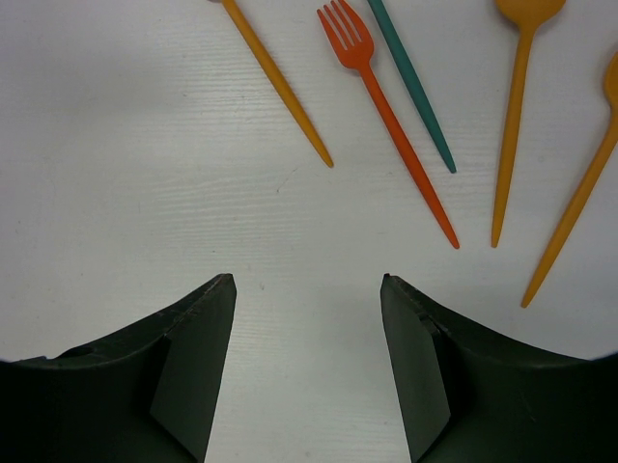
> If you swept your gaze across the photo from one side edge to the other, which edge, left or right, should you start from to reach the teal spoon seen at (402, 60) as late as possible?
left
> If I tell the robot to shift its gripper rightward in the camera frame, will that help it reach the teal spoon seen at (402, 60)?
yes
